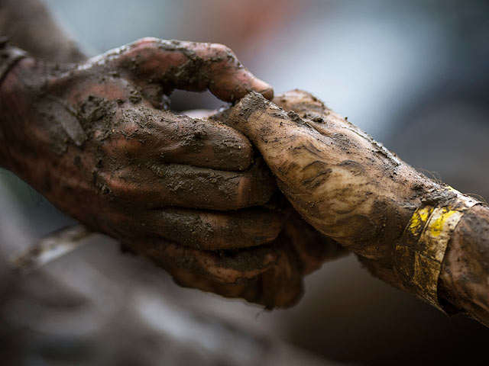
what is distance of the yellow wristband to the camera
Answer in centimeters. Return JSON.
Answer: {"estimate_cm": 28.1}
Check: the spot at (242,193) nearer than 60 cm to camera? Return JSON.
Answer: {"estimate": true}
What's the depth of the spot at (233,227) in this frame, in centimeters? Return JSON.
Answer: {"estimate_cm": 32.1}
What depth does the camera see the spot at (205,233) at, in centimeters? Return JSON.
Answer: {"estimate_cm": 32.0}
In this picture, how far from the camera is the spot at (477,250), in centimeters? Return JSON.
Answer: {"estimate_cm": 26.7}
